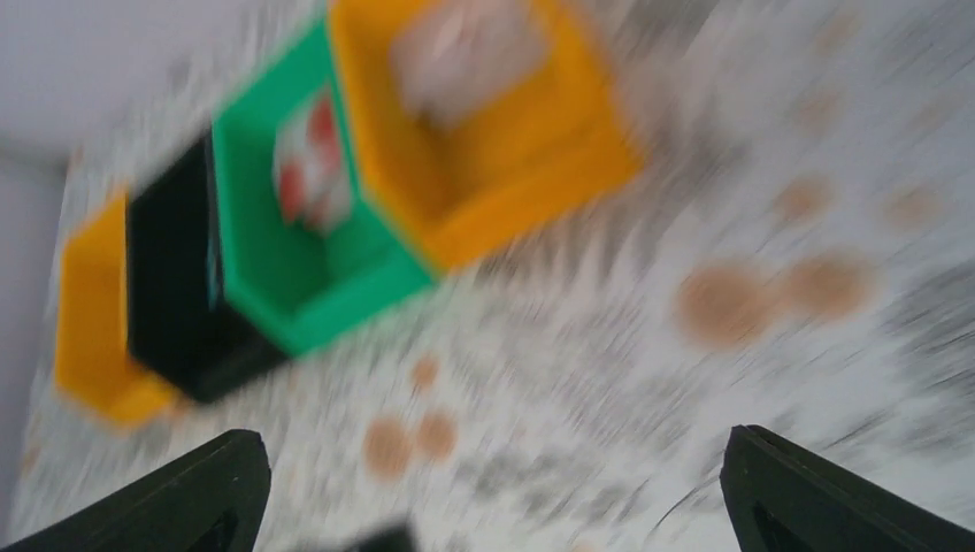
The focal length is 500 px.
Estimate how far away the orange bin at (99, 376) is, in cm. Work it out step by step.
Real span ≈ 18.0 cm
Opposite edges: (77, 232), (125, 425)
Span in pixels = √((125 − 77)² + (425 − 232)²) = 199 px
Depth = focal length × real span ÷ span in pixels = 500 × 18.0 ÷ 199 = 45.2 cm
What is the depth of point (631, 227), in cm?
25.5
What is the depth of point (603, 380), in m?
0.248
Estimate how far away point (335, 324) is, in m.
0.308
